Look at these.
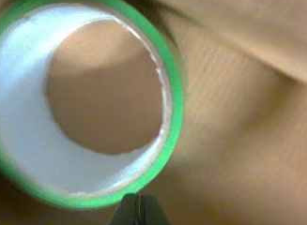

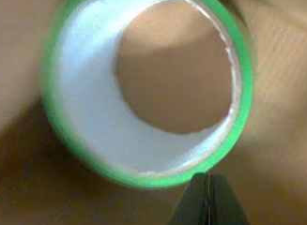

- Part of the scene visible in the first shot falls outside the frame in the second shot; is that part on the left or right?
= right
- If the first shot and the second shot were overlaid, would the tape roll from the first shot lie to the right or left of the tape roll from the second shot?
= left
